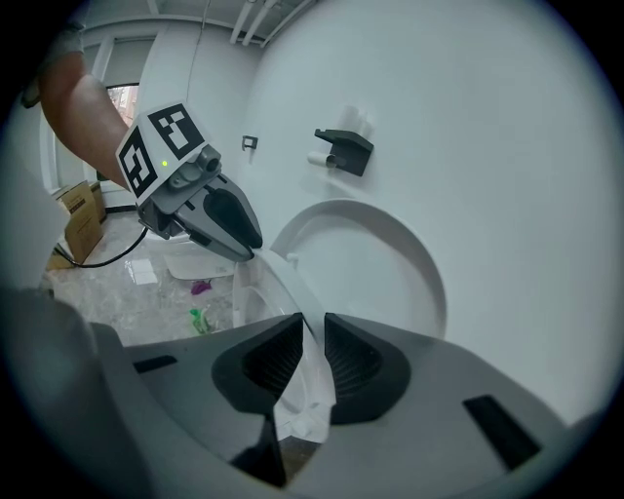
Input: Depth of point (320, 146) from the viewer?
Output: 553 millimetres
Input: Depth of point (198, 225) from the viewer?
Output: 132 millimetres
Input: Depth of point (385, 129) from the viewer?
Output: 338 millimetres
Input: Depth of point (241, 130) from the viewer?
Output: 1605 millimetres
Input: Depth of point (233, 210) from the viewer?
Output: 193 millimetres
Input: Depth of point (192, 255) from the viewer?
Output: 960 millimetres
